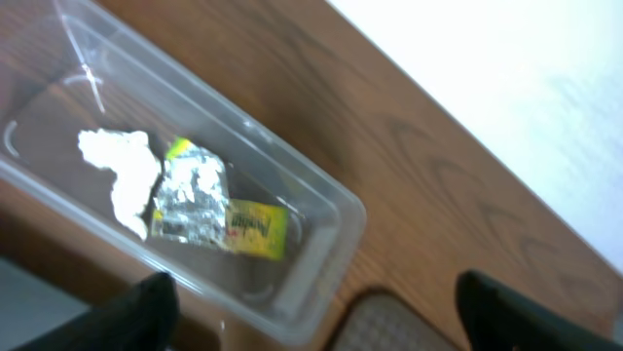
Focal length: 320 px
Q1. In gripper-forward terms, how far away is the foil wrapper at pixel (191, 201) from the tips?
A1. About 0.183 m, forward only.

Q2. How far is the foil wrapper at pixel (191, 201) laterally from where the fingertips are?
A2. Something like 0.114 m to the left.

